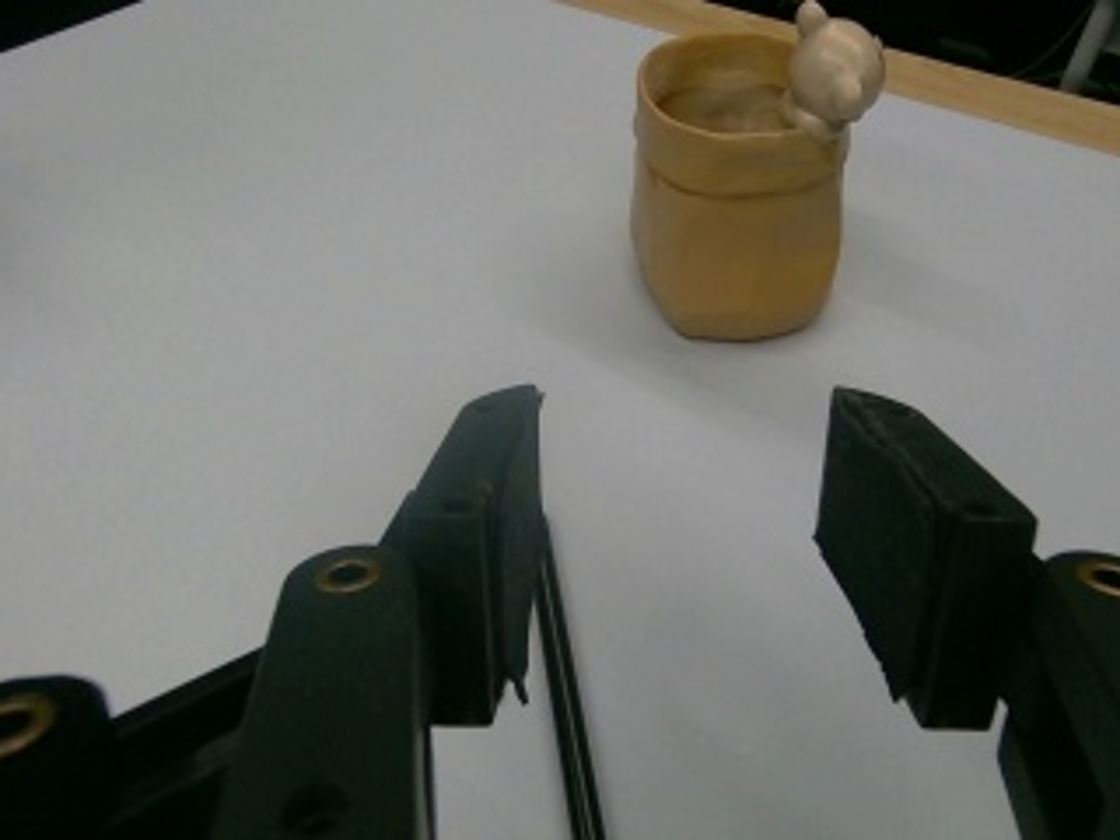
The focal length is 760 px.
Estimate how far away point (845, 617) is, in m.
0.20
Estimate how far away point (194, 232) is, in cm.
32.9
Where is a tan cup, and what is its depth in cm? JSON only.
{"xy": [736, 201], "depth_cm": 23.1}
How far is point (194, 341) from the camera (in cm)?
28.3
